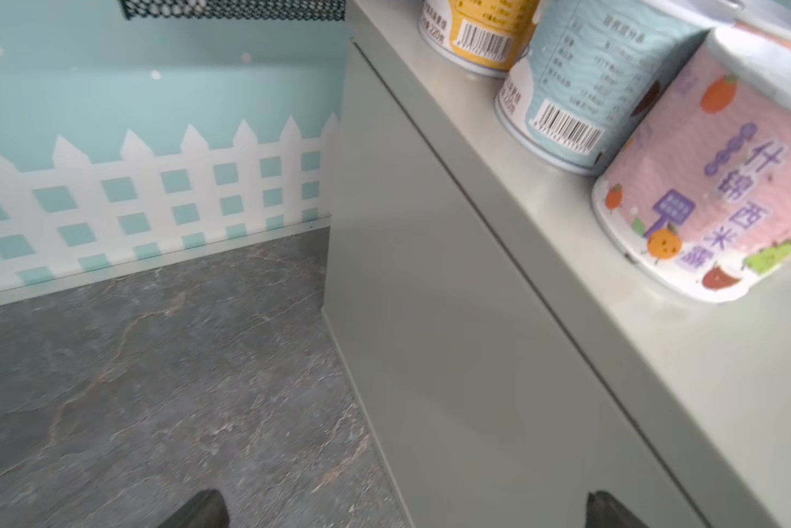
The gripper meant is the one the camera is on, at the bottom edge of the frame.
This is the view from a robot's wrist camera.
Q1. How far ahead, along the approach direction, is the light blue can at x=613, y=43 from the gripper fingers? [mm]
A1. 100

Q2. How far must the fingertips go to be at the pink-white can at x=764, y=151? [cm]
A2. 14.5

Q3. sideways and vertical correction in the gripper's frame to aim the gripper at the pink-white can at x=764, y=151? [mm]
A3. right: 110, up: 78

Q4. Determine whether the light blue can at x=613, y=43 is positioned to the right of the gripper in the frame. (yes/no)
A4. yes

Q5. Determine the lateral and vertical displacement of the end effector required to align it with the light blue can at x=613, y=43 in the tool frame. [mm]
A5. right: 81, up: 109

